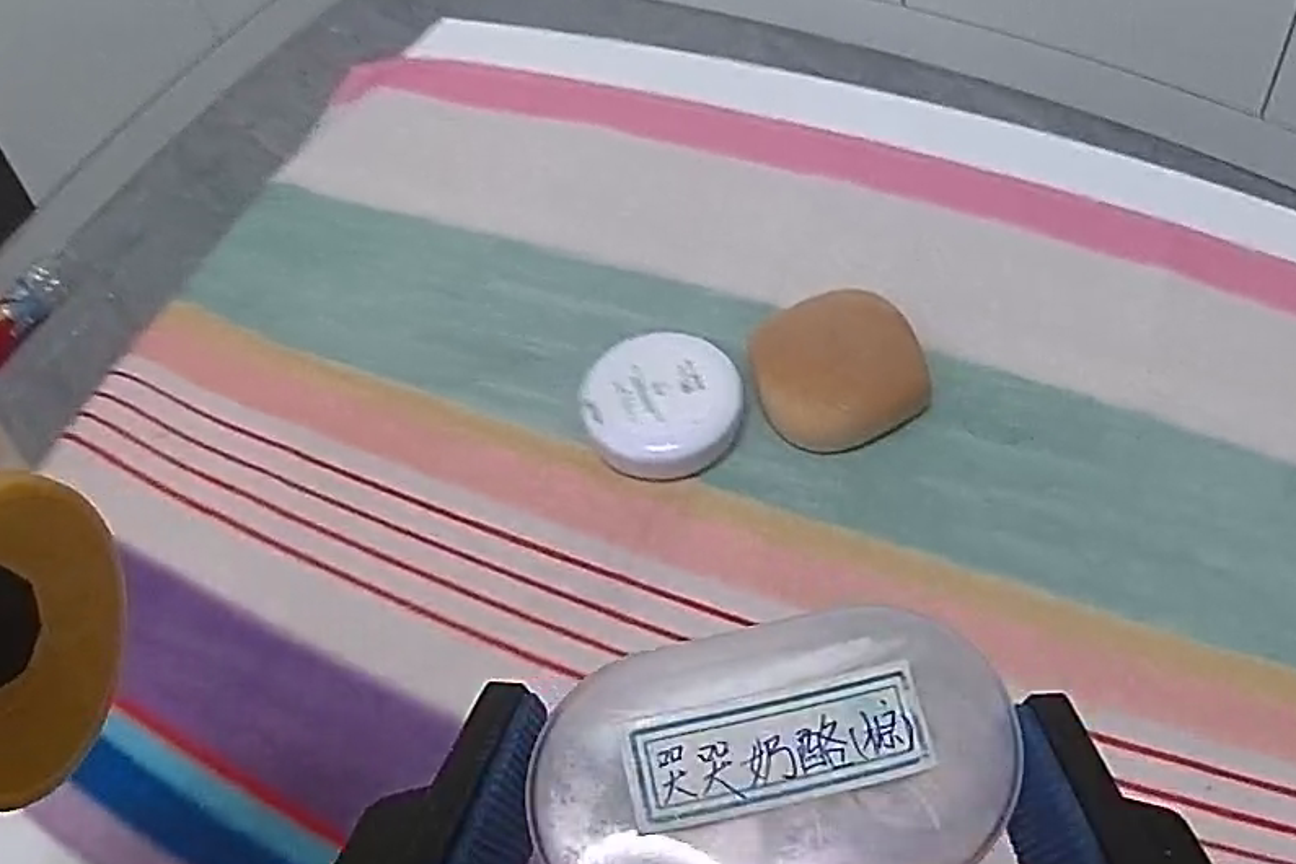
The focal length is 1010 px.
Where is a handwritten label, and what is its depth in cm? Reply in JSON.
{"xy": [700, 767], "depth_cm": 10.9}
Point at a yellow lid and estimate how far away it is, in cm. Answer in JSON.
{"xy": [30, 524], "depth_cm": 12.8}
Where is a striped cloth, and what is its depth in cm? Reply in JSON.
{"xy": [1181, 480], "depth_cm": 34.7}
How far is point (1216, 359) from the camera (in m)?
0.378
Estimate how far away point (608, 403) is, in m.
0.350
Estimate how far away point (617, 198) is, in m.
0.434
